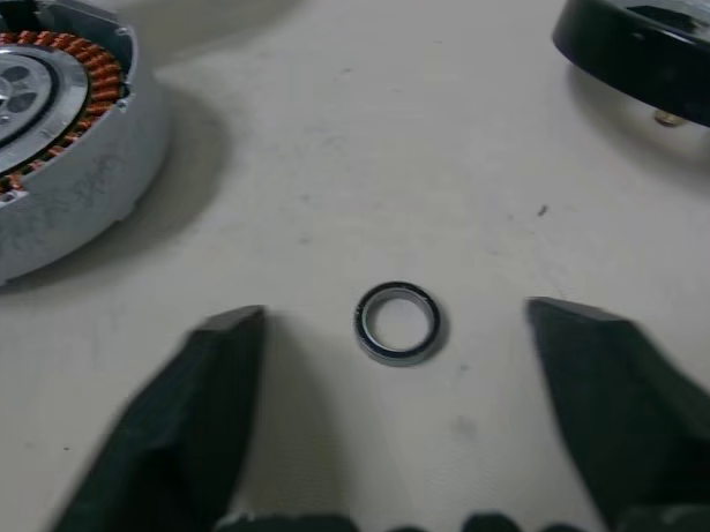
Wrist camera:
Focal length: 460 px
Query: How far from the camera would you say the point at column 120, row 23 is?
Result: 13.3 cm
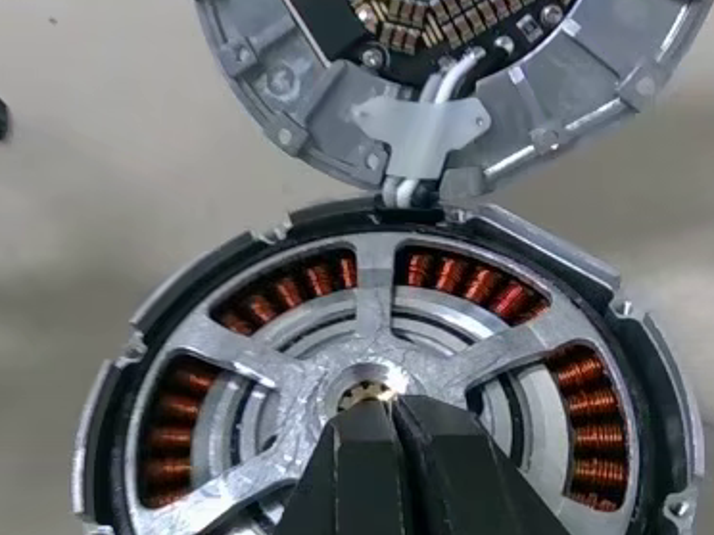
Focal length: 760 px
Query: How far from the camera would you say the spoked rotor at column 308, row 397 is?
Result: 11.2 cm
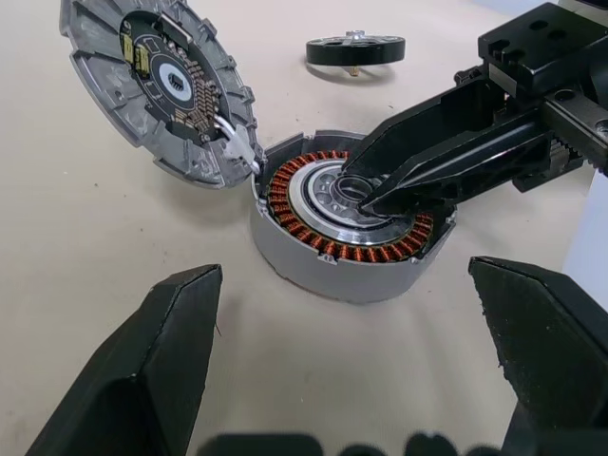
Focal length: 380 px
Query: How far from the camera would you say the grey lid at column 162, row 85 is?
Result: 11.7 cm
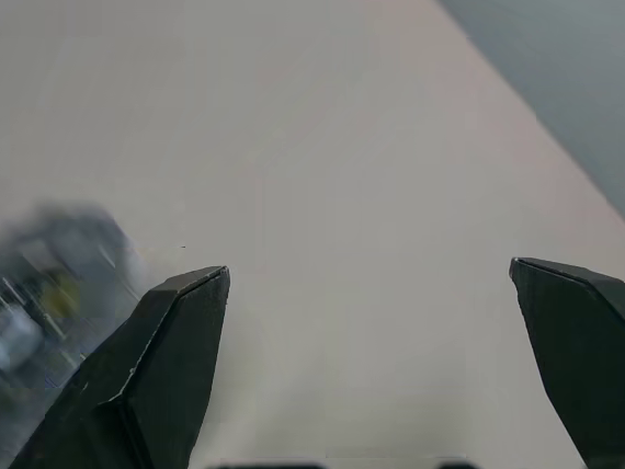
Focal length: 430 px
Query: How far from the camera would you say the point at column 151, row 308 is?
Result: 7.4 cm
